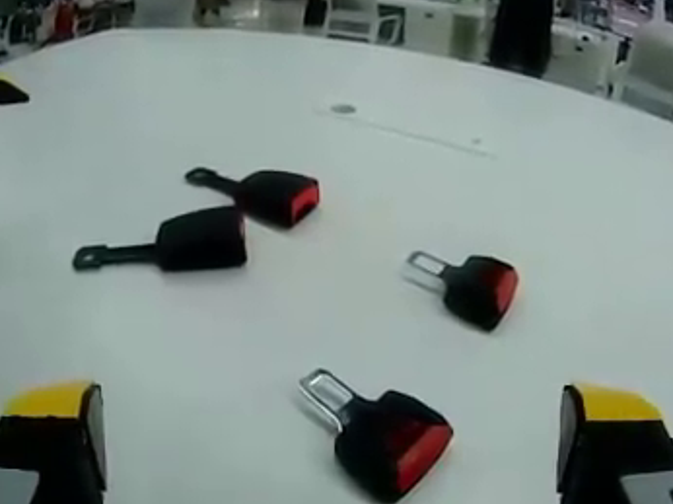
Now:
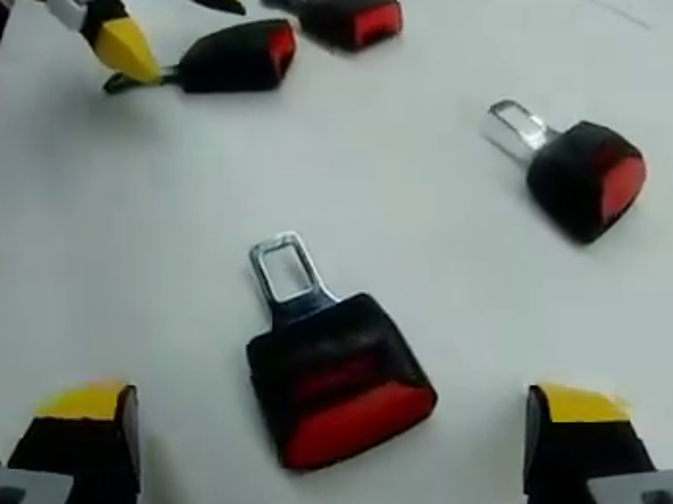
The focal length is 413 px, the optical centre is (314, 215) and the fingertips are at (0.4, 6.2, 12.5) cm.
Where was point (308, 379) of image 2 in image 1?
[391, 434]
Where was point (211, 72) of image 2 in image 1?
[186, 255]
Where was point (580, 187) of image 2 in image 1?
[483, 298]
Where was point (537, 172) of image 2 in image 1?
[452, 295]
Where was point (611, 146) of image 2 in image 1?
[494, 268]
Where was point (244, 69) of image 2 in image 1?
[216, 250]
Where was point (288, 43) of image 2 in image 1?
[241, 226]
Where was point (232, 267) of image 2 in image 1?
[281, 398]
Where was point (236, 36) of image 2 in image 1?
[204, 223]
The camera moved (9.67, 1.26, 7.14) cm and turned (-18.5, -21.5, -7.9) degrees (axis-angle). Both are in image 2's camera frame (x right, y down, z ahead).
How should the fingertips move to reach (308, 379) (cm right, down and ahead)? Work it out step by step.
In image 1: (391, 434)
Lens distortion: significant, but it mostly cancels in the depth
Without the rotation = (391, 434) rotated by (18.5, 21.5, 7.9) degrees = (527, 319)
Parallax in x = 527 − 308 = 219 px
Pixels from centre = 527 − 314 = 213 px
Depth = (focal length × move right − pixels from centre × move ahead) ÷ parallax = (413 × 9.67 − 213 × 7.14) ÷ 219 = (3993.71 − 1520.82) ÷ 219 = 2472.89 ÷ 219 = 11.3 cm
Right of the camera ≈ -0.2 cm
Down from the camera ≈ 4.8 cm
From the fingertips = (right, down, depth) − fingertips = (-0.2, 4.8, 11.3) − (0.4, 6.2, 12.5) = (-0.6, -1.4, -1.2) cm
Between the fingers? maybe
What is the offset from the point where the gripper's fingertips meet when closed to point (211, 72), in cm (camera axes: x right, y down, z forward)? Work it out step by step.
In image 1: (186, 255)
Lens distortion: small
Without the rotation = (186, 255) rotated by (18.5, 21.5, 7.9) degrees = (350, 113)
Parallax in x = 350 − 211 = 139 px
Pixels from centre = 350 − 314 = 36 px
Depth = (focal length × move right − pixels from centre × move ahead) ÷ parallax = (413 × 9.67 − 36 × 7.14) ÷ 139 = (3993.71 − 257.04) ÷ 139 = 3736.67 ÷ 139 = 26.9 cm
Right of the camera ≈ -7.2 cm
Down from the camera ≈ -9.9 cm
From the fingertips = (right, down, depth) − fingertips = (-7.2, -9.9, 26.9) − (0.4, 6.2, 12.5) = (-7.6, -16.1, 14.4) cm
Between the fingers? no
